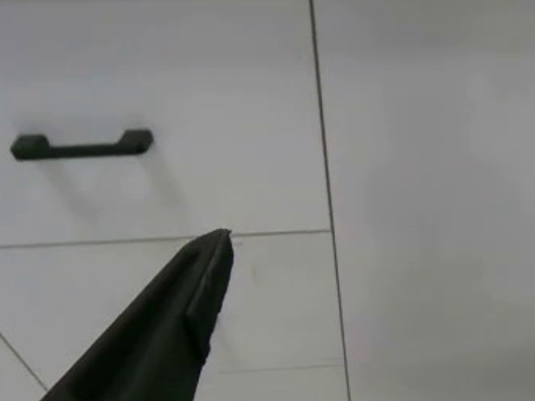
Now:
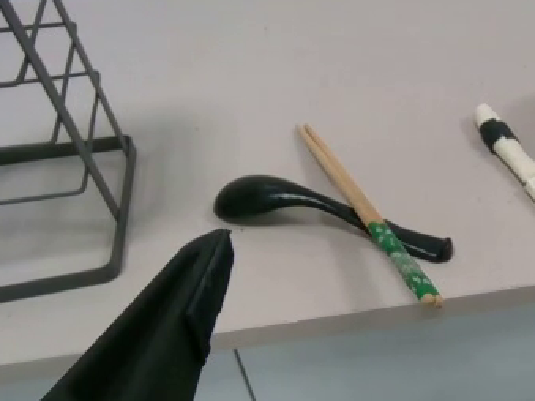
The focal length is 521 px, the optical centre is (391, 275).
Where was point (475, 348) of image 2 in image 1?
[530, 50]
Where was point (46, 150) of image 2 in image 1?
out of view
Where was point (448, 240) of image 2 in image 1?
out of view
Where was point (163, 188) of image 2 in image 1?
out of view
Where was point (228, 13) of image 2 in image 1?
out of view
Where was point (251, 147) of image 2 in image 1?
out of view
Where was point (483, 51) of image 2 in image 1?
out of view
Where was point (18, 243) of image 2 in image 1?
out of view
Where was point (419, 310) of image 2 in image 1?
out of view
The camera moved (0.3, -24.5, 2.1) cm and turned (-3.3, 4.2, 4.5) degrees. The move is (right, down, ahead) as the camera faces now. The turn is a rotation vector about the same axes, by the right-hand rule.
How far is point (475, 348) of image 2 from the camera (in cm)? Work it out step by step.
In image 1: (530, 50)
Lens distortion: small
Corrected for the turn = (530, 50) rotated by (3.3, -4.2, -4.5) degrees = (474, 8)
Disparity in y = 8 - 348 = -340 px
Pixels from centre = 8 - 275 = -267 px
Depth = (focal length * move down - pixels from centre * move ahead) / disparity = (521 * (-24.5) - (-267) * 2.1) / (-340) = (-12764.5 - (-560.7)) / (-340) = -12203.8 / (-340) = 35.9 cm
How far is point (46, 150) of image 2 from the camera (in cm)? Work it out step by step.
In image 1: out of view, so can't triangulate
Estimated depth ~ 39.4 cm
